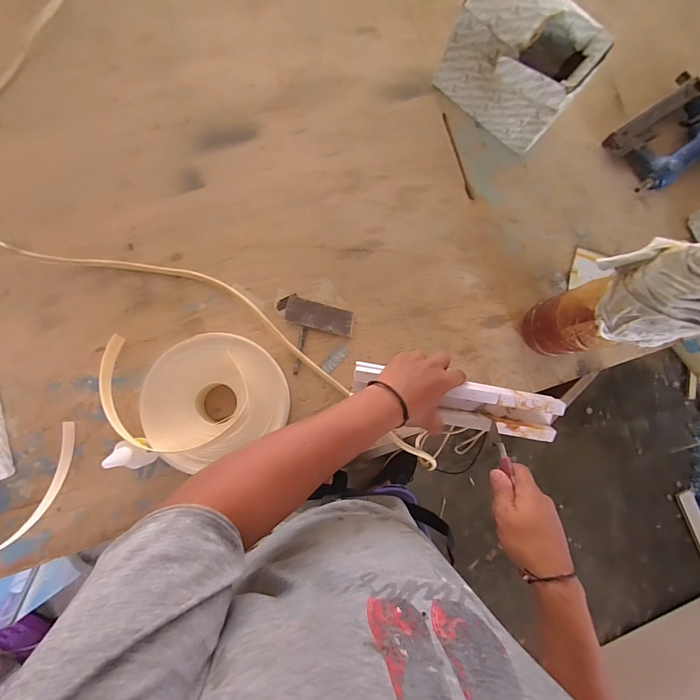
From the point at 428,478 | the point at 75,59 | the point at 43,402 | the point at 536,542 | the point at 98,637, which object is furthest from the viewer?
the point at 428,478

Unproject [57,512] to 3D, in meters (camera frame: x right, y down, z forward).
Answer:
(-0.376, 0.210, 0.483)

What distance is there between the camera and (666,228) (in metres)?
0.63

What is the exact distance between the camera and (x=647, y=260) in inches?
13.95

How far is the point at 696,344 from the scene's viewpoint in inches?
52.82

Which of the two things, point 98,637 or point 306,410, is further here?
point 306,410

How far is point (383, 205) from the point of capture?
579 millimetres

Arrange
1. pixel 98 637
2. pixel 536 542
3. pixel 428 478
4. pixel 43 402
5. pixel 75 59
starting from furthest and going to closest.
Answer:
1. pixel 428 478
2. pixel 75 59
3. pixel 43 402
4. pixel 536 542
5. pixel 98 637

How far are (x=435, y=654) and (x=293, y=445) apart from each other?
0.603ft

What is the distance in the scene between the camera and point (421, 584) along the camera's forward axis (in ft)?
1.00

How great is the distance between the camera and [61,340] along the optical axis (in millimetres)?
508

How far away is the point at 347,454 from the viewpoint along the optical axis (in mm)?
372

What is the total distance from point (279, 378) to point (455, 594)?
0.31m

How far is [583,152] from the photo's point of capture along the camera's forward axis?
2.044 ft

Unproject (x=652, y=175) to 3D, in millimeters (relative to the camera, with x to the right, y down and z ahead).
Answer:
(493, -283, 605)

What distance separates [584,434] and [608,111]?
47.90 inches

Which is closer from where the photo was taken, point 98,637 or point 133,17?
point 98,637

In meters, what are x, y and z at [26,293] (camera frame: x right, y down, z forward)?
(-0.429, -0.074, 0.509)

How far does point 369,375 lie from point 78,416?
0.39 metres

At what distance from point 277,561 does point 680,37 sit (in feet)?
3.47

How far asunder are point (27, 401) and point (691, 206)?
1.05m

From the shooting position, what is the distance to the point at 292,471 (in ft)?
1.09

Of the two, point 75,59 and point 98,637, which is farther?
point 75,59
